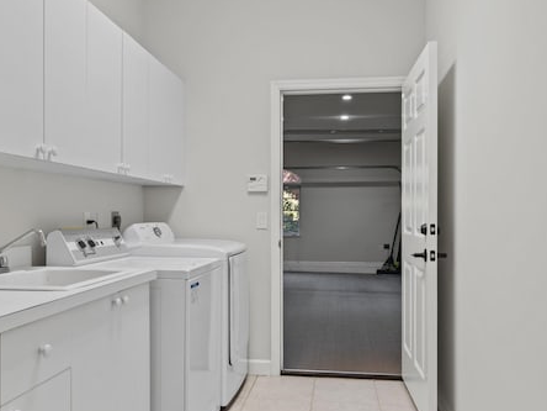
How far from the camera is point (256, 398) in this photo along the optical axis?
3165mm

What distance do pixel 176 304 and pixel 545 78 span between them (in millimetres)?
1677

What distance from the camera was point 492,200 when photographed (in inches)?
80.7

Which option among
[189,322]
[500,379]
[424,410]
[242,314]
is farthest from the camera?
[242,314]

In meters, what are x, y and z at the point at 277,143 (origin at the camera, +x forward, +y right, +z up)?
(3.66, 0.03, 0.45)

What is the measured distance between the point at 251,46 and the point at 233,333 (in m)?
2.09

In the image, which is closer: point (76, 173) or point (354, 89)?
point (76, 173)

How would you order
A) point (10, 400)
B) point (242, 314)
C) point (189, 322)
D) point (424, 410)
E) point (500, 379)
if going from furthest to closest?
point (242, 314) > point (424, 410) > point (189, 322) > point (500, 379) > point (10, 400)

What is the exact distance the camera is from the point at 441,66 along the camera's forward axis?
2.99 m

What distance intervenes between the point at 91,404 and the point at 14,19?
4.49 ft

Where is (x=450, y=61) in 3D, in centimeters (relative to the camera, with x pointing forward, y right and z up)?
(277, 96, 79)

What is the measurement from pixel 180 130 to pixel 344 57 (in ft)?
4.27

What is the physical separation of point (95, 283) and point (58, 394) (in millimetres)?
394

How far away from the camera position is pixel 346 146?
1011cm

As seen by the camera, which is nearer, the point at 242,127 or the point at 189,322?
the point at 189,322

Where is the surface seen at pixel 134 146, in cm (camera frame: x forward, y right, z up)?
(283, -79, 34)

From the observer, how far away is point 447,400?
2.78 m

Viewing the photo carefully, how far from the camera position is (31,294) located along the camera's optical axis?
1.50 metres

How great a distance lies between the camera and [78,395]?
1583 millimetres

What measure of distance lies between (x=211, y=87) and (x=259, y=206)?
0.97 metres

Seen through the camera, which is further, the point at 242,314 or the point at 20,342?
the point at 242,314

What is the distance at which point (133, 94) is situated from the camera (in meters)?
2.82

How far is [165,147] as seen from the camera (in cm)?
335
